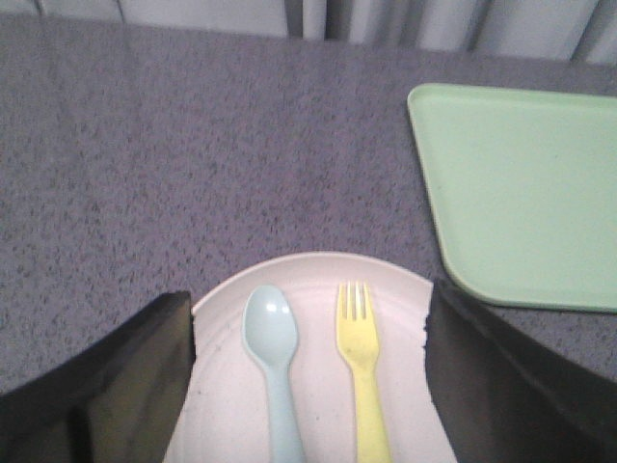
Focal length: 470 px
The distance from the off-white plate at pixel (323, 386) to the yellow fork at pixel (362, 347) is 3cm.
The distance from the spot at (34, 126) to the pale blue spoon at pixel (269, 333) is 29cm.
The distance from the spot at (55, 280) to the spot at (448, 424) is 28cm.
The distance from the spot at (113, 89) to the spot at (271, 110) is 15cm.
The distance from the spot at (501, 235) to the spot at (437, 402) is 28cm.
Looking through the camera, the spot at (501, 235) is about 37cm away.
